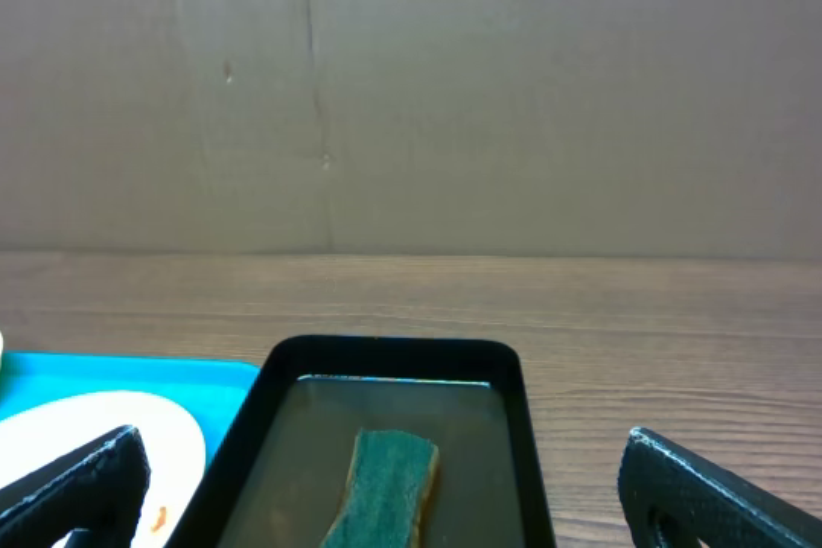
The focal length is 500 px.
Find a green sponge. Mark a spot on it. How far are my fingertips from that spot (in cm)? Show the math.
Where the fingertips would meet: pixel (379, 453), depth ≈ 9.5 cm
Green sponge: pixel (396, 457), depth ≈ 29.6 cm
Forward = object depth - fingertip depth = 29.6 - 9.5 = 20.1 cm
Right of the fingertips ≈ 1.0 cm
Down from the fingertips ≈ 7.6 cm
Total distance = √(forward² + right² + down²) = √(20.1² + 1.0² + 7.6²) = 21.5 cm
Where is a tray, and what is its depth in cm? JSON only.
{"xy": [437, 388], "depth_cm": 38.9}
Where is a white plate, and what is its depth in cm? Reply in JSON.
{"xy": [17, 446], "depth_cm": 33.7}
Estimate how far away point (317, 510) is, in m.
0.295
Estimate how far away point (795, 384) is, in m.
0.380
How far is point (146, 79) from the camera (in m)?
0.580
